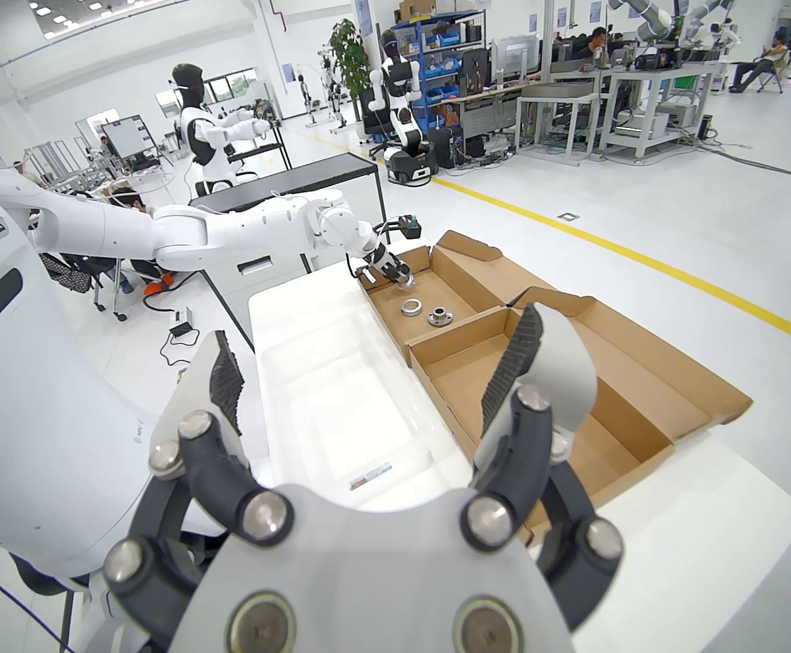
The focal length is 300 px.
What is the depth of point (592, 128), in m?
3.345
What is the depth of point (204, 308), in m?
2.194
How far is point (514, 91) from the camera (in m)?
3.636
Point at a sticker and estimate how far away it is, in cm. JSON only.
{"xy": [377, 472], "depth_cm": 44.1}
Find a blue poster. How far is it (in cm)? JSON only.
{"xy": [366, 21], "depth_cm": 424.8}
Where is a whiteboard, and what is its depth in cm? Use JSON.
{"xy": [130, 136], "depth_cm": 405.5}
